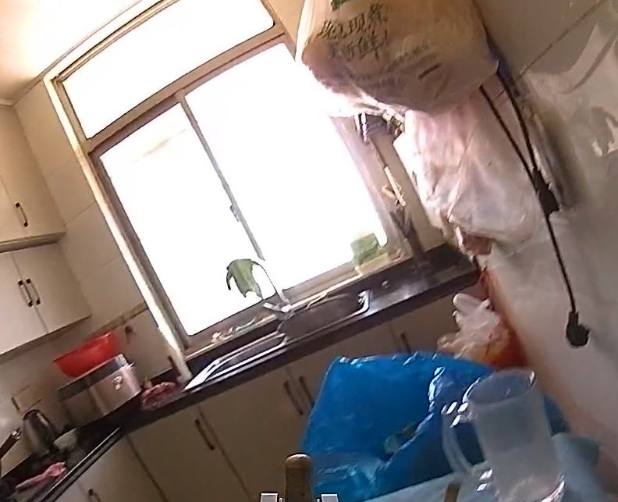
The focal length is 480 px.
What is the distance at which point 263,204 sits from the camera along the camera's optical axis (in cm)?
220.8

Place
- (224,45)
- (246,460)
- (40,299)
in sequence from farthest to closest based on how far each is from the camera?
(224,45), (40,299), (246,460)

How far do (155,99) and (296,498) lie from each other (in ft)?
7.892

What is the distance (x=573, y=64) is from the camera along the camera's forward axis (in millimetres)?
382

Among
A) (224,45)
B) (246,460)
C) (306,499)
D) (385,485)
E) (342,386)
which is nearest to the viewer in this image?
(306,499)

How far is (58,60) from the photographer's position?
220.4 cm

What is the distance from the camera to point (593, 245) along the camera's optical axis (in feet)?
1.688

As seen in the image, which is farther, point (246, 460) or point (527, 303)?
point (246, 460)

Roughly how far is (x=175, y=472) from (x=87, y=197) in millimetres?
1398

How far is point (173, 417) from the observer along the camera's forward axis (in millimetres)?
1637

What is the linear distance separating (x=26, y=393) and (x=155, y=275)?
86.4cm

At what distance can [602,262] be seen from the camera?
503 millimetres

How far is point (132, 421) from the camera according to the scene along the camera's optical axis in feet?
5.585

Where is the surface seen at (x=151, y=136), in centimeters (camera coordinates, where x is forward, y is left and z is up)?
(227.1, 76.0, 60.6)

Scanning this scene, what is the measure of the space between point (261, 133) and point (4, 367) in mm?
1608

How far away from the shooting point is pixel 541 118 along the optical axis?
511 millimetres

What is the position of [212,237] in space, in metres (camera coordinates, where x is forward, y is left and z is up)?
(2.261, 0.453, 0.072)

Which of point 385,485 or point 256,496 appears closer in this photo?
point 385,485

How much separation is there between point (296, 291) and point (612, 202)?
1.820 m

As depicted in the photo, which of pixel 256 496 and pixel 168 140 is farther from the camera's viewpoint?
pixel 168 140

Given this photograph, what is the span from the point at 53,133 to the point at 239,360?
62.01 inches

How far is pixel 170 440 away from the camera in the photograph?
64.83 inches

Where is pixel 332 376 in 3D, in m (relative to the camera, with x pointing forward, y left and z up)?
(0.881, -0.044, -0.236)
